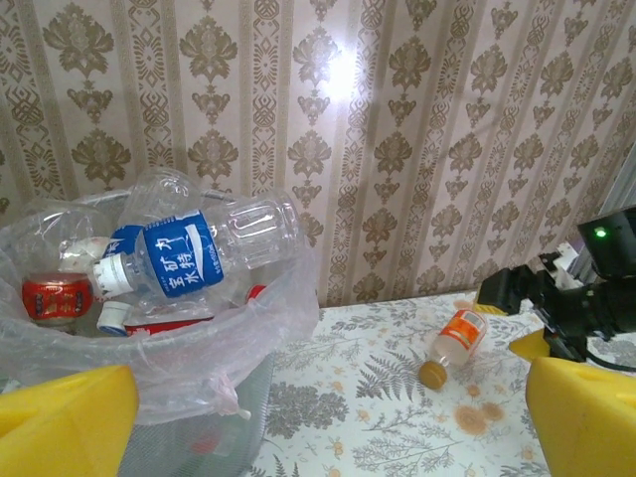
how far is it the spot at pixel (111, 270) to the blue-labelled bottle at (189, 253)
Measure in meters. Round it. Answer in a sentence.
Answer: Measured in 3D, the distance from the spot at pixel (111, 270) to the blue-labelled bottle at (189, 253) is 0.06 m.
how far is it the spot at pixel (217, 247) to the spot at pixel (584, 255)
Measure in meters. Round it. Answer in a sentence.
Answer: Measured in 3D, the distance from the spot at pixel (217, 247) to the spot at pixel (584, 255) is 0.93 m.
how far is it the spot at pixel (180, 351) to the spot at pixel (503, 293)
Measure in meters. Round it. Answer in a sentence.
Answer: Measured in 3D, the distance from the spot at pixel (180, 351) to the spot at pixel (503, 293) is 0.37 m.
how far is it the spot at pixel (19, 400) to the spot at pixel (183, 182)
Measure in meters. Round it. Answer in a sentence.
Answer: Measured in 3D, the distance from the spot at pixel (19, 400) to the spot at pixel (183, 182) is 0.34 m.
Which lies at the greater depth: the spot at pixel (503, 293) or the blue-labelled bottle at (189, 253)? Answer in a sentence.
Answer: Ranking the spot at pixel (503, 293) and the blue-labelled bottle at (189, 253) by depth, the farther comes out as the spot at pixel (503, 293).
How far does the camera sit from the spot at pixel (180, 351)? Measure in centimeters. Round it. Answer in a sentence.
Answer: Seen from the camera, the spot at pixel (180, 351) lies at a depth of 26 cm.
